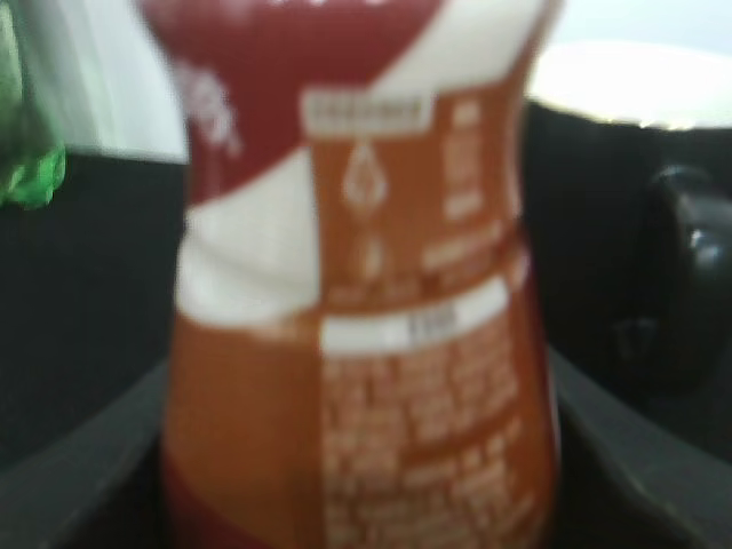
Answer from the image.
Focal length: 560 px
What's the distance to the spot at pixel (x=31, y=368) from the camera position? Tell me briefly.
The range from the camera to the spot at pixel (x=31, y=368) is 10.8 inches.

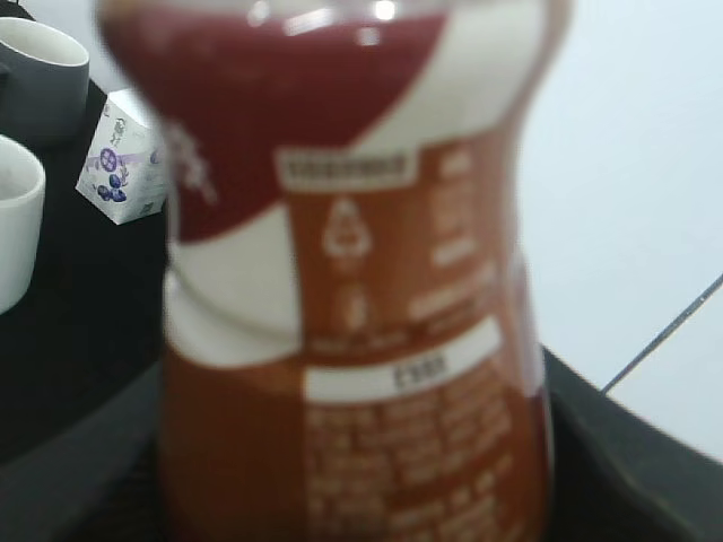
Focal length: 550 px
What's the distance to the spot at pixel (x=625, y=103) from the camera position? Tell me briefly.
The range from the camera to the spot at pixel (x=625, y=103) is 17.0 inches.

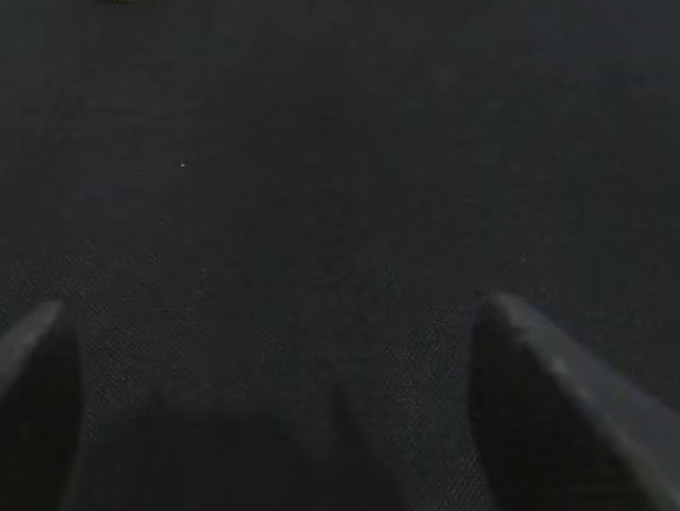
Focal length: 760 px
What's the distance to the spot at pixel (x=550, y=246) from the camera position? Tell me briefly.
The range from the camera to the spot at pixel (x=550, y=246) is 10.8 inches.

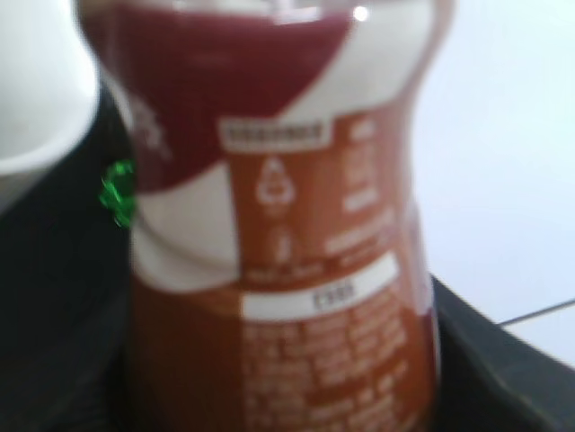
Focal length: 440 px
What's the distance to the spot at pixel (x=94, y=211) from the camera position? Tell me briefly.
The range from the camera to the spot at pixel (x=94, y=211) is 11.3 inches.

